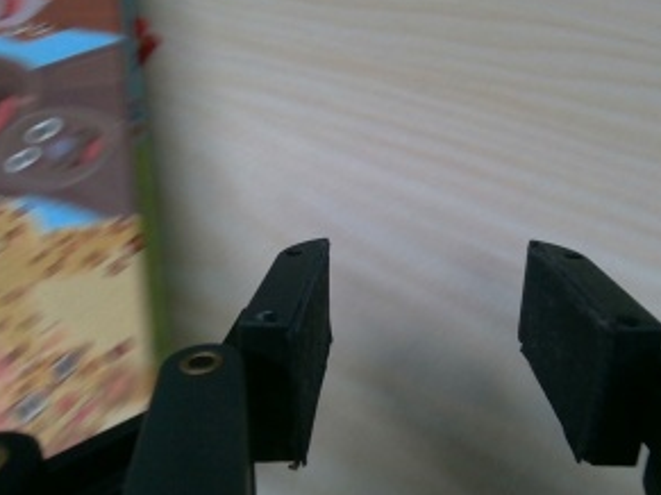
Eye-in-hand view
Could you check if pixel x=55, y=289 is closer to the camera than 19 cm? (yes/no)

yes

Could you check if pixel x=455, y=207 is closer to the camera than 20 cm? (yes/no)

yes

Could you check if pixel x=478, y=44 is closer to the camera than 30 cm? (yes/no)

yes

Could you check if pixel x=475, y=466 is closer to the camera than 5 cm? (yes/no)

no

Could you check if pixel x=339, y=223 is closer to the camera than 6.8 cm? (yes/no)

no

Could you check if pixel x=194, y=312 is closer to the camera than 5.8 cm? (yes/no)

no

